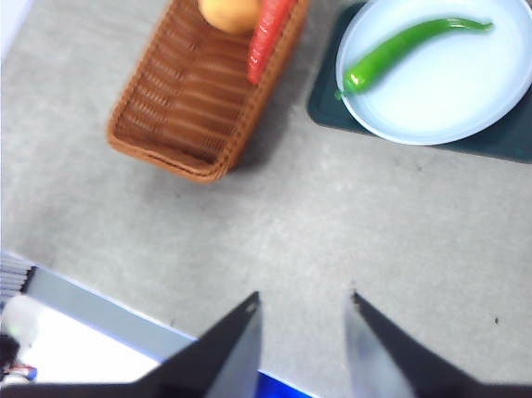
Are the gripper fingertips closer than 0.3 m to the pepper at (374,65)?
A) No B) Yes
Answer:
A
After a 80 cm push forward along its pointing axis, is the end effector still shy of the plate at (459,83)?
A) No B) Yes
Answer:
A
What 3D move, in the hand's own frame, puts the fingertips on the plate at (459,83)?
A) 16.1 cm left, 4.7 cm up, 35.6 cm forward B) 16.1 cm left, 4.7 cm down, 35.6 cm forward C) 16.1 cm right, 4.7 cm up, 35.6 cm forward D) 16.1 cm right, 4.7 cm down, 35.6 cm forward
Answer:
C
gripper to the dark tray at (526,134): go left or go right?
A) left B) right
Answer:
B
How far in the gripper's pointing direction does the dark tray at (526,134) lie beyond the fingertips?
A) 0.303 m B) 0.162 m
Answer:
A
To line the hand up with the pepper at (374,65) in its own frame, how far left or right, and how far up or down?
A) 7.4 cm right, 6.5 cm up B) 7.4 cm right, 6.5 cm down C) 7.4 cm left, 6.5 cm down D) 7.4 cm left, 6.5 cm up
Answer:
A
